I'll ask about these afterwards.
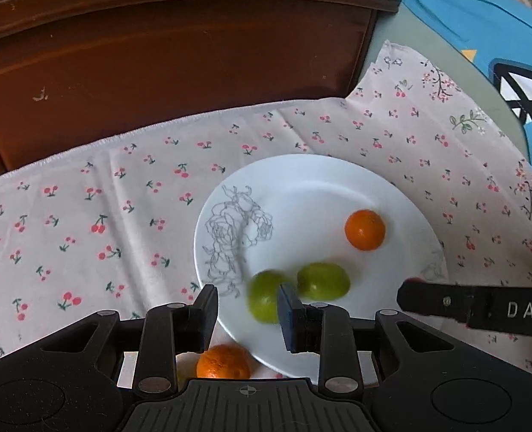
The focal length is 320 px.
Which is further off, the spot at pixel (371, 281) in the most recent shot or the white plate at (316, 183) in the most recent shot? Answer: The white plate at (316, 183) in the most recent shot.
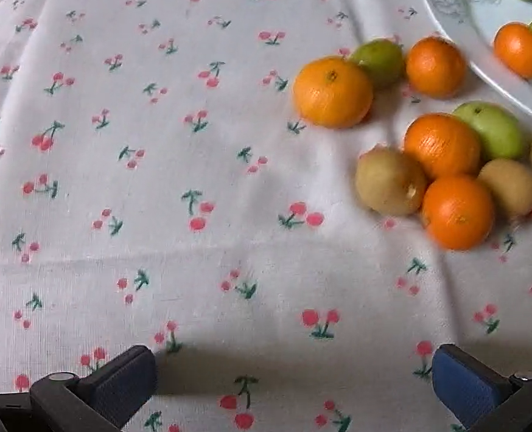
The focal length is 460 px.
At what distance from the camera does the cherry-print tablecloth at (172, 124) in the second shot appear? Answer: 20.8 cm.
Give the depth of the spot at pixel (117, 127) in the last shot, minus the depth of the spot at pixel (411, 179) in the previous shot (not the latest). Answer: -12.4 cm.
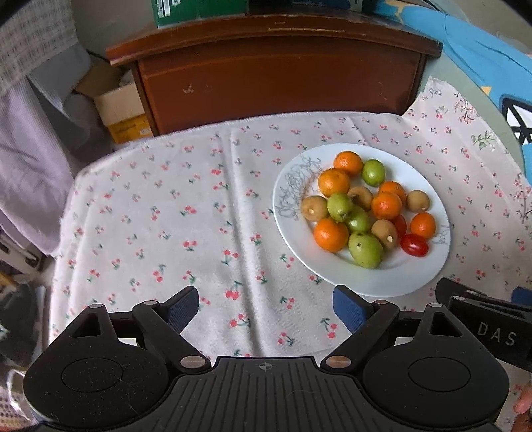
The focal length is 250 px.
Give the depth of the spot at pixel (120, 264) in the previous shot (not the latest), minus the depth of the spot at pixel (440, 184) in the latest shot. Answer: -11.3 cm.
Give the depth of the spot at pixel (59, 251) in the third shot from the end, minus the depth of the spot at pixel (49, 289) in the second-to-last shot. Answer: 3.9 cm.
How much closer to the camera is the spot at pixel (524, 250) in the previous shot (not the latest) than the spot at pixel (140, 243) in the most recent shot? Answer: 6.9 cm.
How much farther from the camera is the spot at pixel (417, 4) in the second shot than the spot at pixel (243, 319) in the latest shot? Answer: 5.4 cm.
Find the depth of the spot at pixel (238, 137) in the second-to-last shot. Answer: 20.5 cm.
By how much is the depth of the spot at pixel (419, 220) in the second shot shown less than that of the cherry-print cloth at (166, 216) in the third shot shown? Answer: 8.2 cm.
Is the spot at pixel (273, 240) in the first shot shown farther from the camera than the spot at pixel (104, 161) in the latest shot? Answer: No.
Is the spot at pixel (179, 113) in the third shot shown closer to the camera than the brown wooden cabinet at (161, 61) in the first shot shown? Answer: No.
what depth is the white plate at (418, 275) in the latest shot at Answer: 20.3 cm.
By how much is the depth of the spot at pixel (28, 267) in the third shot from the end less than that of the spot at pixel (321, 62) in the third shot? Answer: 9.4 cm.
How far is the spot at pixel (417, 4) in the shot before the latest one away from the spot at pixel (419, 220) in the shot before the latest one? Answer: 15.8 cm.
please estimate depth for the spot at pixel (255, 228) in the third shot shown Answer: 25.1 cm.
